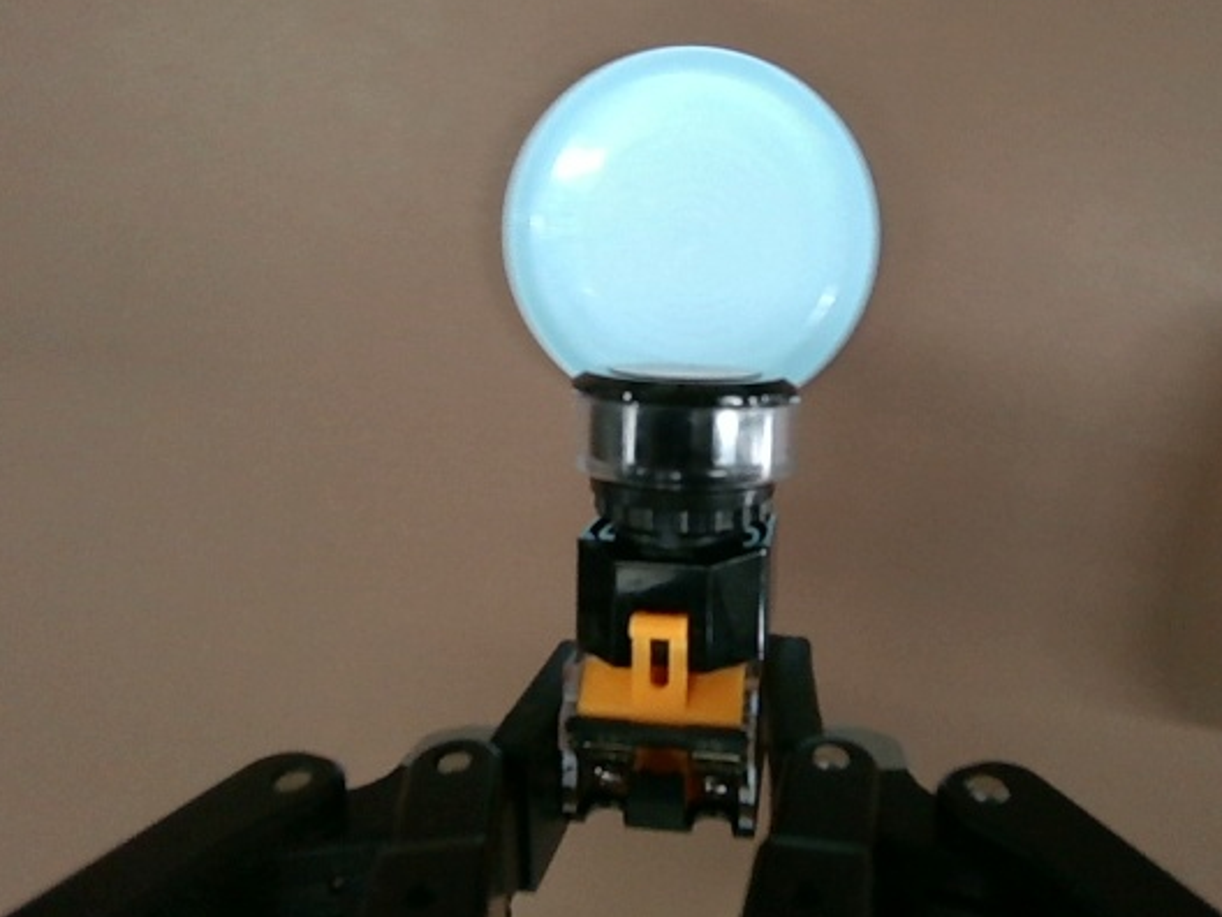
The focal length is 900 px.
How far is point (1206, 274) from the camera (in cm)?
49.9
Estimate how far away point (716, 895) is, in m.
0.54
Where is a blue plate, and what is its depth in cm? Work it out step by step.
Position in the image: (690, 214)
Endpoints: (506, 205), (876, 220)
Size in pixels = √((876 - 506)² + (220 - 205)²) = 370 px
Actual size ≈ 18.6 cm
Distance = focal length · actual size / size in pixels = 900 · 18.6 / 370 = 45.2 cm
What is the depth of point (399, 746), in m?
0.50
